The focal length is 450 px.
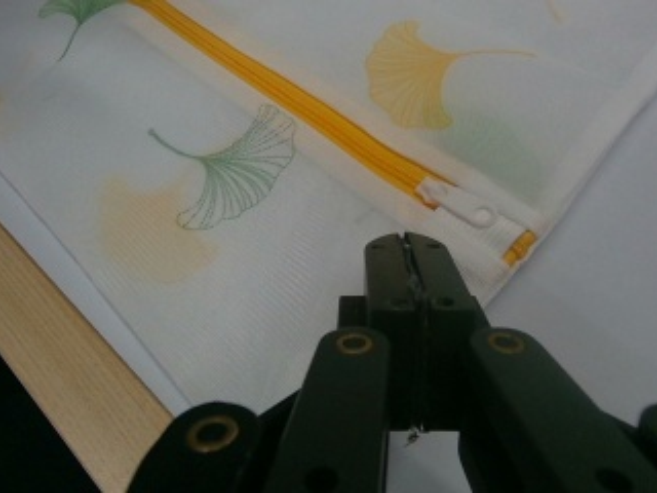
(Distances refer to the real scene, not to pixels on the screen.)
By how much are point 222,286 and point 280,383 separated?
0.037 meters

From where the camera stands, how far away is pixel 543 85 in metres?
0.152

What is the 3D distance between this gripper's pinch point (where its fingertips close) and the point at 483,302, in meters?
0.029

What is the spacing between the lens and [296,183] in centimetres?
15.4

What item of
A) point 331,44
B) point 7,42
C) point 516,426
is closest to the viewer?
point 516,426

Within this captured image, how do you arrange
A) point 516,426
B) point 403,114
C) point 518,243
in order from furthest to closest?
point 403,114, point 518,243, point 516,426

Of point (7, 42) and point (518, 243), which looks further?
point (7, 42)

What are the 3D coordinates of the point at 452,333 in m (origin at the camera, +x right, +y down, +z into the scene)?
(0.019, 0.013, 0.066)

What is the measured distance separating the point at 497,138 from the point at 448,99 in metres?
0.024

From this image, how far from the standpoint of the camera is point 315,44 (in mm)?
182

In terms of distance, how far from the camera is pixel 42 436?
0.164 m

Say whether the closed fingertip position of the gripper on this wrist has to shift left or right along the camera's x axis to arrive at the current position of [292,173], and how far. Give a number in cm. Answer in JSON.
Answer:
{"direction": "left", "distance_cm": 3.0}

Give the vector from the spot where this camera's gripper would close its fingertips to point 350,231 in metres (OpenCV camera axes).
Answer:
(-0.011, -0.011, 0.031)

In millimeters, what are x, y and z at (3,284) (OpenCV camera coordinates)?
(-133, 16, 193)

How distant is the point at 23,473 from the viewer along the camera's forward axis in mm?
160

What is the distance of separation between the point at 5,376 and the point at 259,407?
0.379 feet

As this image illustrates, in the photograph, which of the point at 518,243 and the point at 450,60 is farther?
the point at 450,60

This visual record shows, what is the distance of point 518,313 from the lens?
12.1 cm

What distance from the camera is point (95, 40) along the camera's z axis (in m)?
0.211

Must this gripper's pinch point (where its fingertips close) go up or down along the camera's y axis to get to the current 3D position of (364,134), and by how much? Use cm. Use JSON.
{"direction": "up", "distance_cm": 4.6}

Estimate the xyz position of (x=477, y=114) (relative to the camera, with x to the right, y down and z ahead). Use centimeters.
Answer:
(5.2, -4.6, 15.1)

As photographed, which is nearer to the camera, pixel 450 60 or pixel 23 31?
pixel 450 60

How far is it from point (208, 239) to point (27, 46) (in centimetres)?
15.1

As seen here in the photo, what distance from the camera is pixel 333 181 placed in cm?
15.1

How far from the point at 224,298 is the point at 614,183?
0.127m

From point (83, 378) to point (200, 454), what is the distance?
0.470 ft

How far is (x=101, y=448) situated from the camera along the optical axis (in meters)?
0.155
